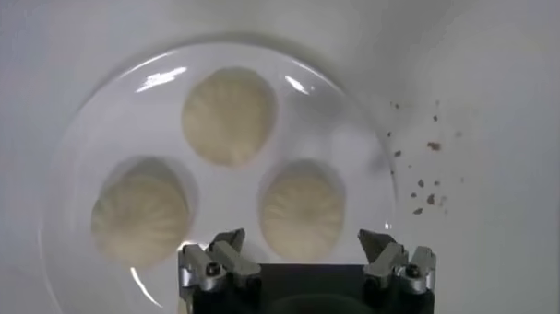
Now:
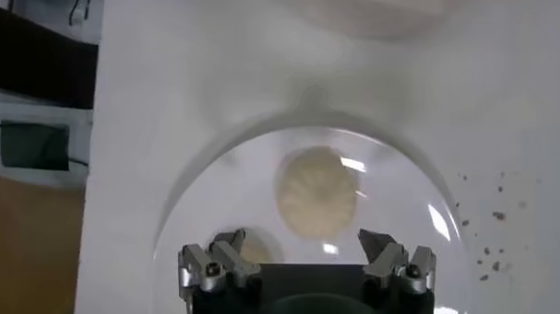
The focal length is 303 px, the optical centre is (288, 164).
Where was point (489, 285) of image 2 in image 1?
[424, 219]
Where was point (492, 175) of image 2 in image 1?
[426, 103]
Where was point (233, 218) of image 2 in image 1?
[143, 148]
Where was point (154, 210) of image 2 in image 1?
[57, 141]
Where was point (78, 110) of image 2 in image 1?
hidden
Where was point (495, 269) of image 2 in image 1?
[430, 202]
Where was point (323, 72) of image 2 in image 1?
out of view
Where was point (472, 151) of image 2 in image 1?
[405, 78]
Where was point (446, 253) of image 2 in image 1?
[375, 184]
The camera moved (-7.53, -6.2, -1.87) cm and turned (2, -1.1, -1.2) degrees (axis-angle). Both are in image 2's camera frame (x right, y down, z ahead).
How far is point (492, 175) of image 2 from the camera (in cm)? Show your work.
In image 1: (426, 103)
Lens distortion: small
Corrected for the turn = (426, 103) rotated by (-2, 1.1, 1.2) degrees = (433, 116)
Shift in x = 433 − 492 = -59 px
Pixels from centre = 433 − 288 = 145 px
Depth = (focal length × move right − pixels from centre × move ahead) / shift = (303 × (-7.53) − 145 × (-1.87)) / (-59) = (-2281.59 − (-271.15)) / (-59) = -2010.44 / (-59) = 34.1 cm
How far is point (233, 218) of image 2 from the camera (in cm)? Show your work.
In image 1: (143, 148)
Lens distortion: small
Corrected for the turn = (143, 148) rotated by (-2, 1.1, 1.2) degrees = (151, 156)
Shift in x = 151 − 233 = -82 px
Pixels from centre = 151 − 288 = -137 px
Depth = (focal length × move right − pixels from centre × move ahead) / shift = (303 × (-7.53) − (-137) × (-1.87)) / (-82) = (-2281.59 − 256.19) / (-82) = -2537.78 / (-82) = 30.9 cm
